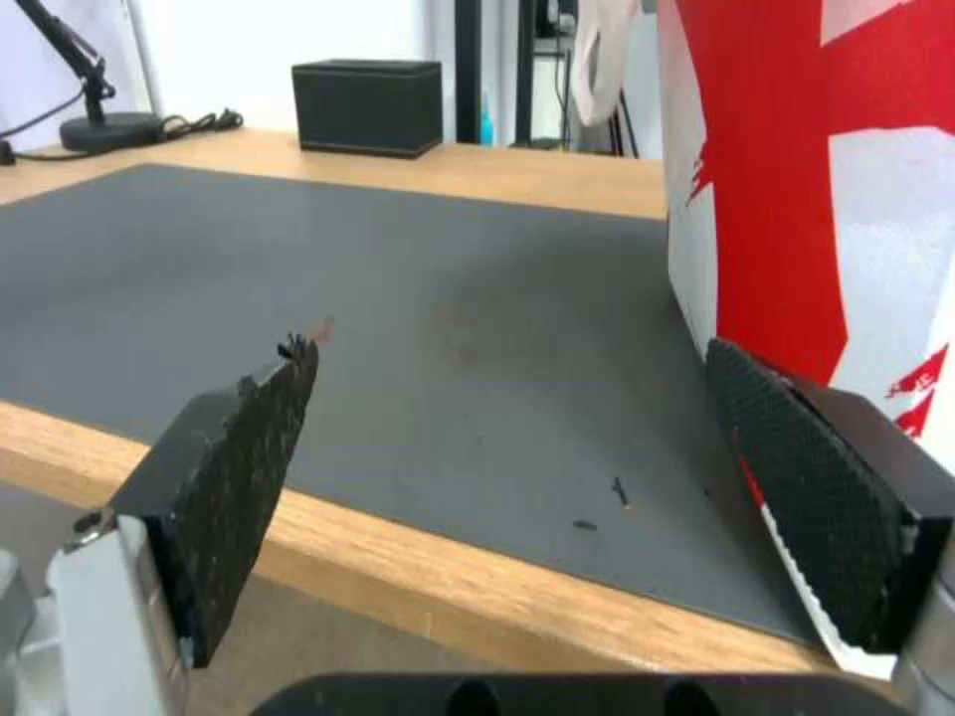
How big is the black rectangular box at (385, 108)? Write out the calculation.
Real size ~ 22.3 cm
Edges: (296, 106), (441, 110)
Size in pixels = sqrt((441 - 296)**2 + (110 - 106)**2) = 145 px
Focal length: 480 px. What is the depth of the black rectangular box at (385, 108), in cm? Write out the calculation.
Distance from the camera = focal length * real size / size in pixels = 480 * 22.3 / 145 = 73.8 cm
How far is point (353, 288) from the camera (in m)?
0.401
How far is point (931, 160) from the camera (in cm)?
13.6
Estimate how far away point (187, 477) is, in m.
0.075
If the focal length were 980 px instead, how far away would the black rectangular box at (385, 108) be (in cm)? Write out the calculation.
Distance from the camera = focal length * real size / size in pixels = 980 * 22.3 / 145 = 150.7 cm
